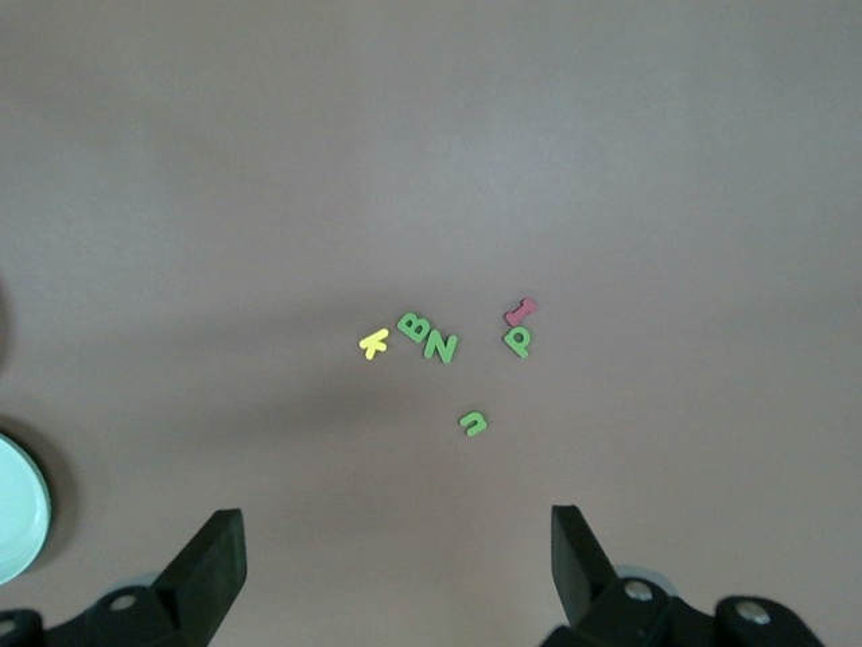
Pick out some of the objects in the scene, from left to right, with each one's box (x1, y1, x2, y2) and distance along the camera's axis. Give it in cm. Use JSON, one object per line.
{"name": "green letter", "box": [397, 313, 431, 342], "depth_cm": 55.3}
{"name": "green letter", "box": [424, 330, 458, 364], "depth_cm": 55.8}
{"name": "green letter", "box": [459, 411, 488, 437], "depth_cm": 57.3}
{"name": "green letter", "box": [504, 326, 531, 359], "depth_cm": 56.1}

